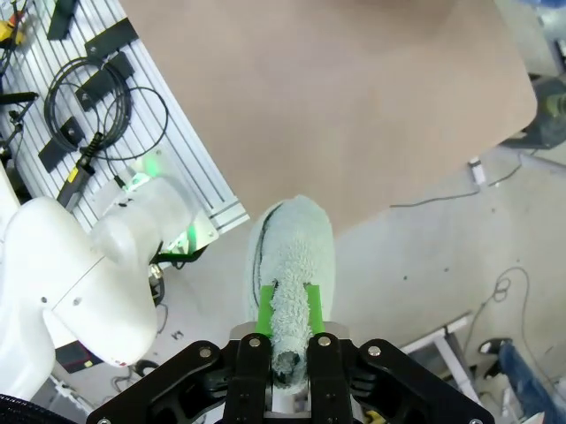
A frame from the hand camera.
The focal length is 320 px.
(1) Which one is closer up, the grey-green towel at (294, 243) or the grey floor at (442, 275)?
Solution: grey-green towel
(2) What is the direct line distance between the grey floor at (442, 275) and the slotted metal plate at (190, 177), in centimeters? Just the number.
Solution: 145.0
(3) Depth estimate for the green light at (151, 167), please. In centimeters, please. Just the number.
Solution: 64.4
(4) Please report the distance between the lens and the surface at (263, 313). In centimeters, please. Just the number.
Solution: 12.4
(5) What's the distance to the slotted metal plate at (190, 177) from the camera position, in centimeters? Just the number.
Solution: 66.4
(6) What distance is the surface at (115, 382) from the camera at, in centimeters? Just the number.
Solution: 188.5
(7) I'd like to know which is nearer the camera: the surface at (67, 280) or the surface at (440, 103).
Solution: surface at (67, 280)
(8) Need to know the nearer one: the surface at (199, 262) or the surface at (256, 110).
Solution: surface at (256, 110)
